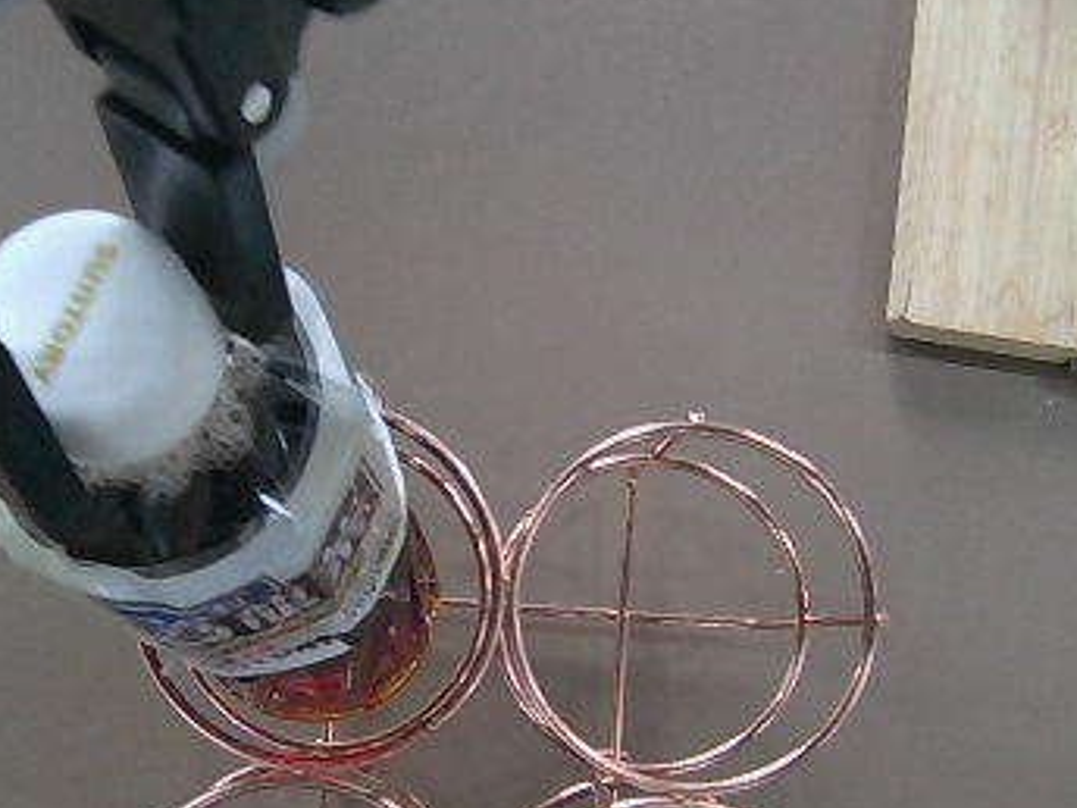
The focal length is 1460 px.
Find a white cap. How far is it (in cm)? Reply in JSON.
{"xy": [101, 314], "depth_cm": 20.4}
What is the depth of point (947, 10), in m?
0.483
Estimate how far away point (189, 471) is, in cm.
22.1
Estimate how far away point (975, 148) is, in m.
0.476
